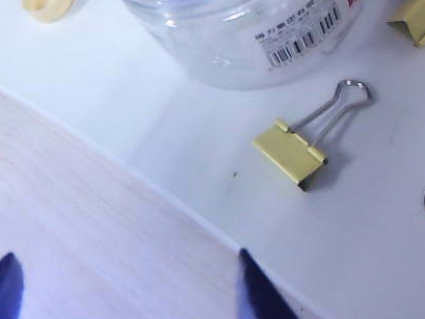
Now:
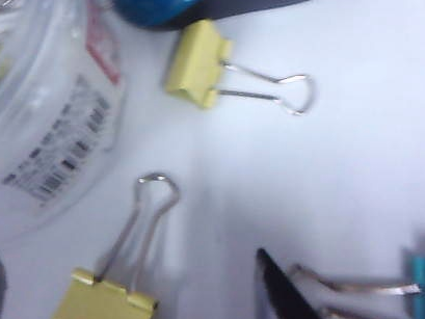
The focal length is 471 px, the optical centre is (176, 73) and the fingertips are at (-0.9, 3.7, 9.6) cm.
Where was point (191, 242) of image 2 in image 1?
[368, 136]
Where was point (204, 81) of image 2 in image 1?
out of view
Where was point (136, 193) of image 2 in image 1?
[336, 91]
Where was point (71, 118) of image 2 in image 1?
[311, 12]
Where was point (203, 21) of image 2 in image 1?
out of view
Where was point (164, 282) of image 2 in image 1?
[338, 154]
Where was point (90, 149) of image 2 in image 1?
[315, 43]
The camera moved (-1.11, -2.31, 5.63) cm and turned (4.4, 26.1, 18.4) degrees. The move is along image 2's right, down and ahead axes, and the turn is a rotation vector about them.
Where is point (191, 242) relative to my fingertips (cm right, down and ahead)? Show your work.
In image 1: (368, 136)
Lens distortion: small
With the camera's turn undone = (368, 136) rotated by (-4.4, -26.1, -18.4) degrees = (162, 140)
Parallax in y = 140 - 242 = -102 px
Pixels from centre = 140 - 73 = 67 px
Depth = (focal length × move down - pixels from centre × move ahead) / parallax = (471 × (-2.31) - 67 × 5.63) / (-102) = (-1088.01 - 377.21) / (-102) = -1465.22 / (-102) = 14.4 cm
Right of the camera = (x - centre x) × depth / focal length = (191 - 176) × 14.4 / 471 = 0.5 cm
Down from the camera = (y - centre y) × depth / focal length = (242 - 73) × 14.4 / 471 = 5.2 cm
Offset = (right, down, depth) - fingertips = (0.5, 5.2, 14.4) - (-0.9, 3.7, 9.6) = (1.4, 1.5, 4.8) cm
Between the fingers? no
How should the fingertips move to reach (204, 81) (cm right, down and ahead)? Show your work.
In image 1: out of view, so can't triangulate
Depth by eye ≈ 15.5 cm
Right of the camera = (x - centre x) × depth / focal length = (204 - 176) × 15.5 / 471 = 0.9 cm
Down from the camera = (y - centre y) × depth / focal length = (81 - 73) × 15.5 / 471 = 0.3 cm
Offset = (right, down, depth) - fingertips = (0.9, 0.3, 15.5) - (-0.9, 3.7, 9.6) = (1.8, -3.4, 5.9) cm
Between the fingers? no
